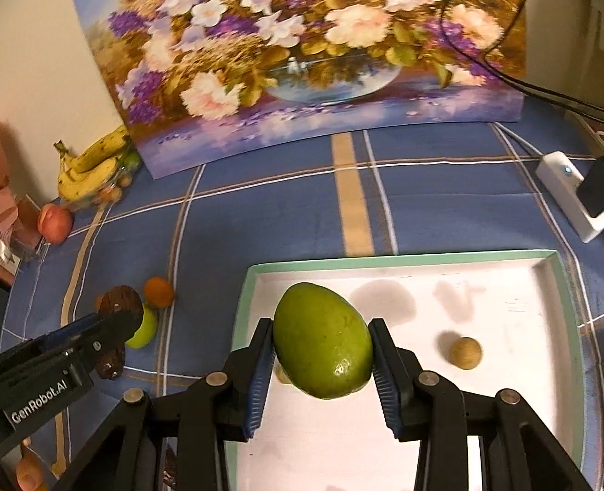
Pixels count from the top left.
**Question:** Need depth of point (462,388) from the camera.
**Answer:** Estimated at 174 mm.

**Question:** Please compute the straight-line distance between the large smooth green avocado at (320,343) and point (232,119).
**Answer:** Around 336 mm, point to point.

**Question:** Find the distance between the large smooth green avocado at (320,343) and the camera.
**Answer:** Close to 91 mm.

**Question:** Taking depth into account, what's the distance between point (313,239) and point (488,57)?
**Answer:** About 330 mm apart.

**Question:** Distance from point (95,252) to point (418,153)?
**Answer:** Close to 485 mm.

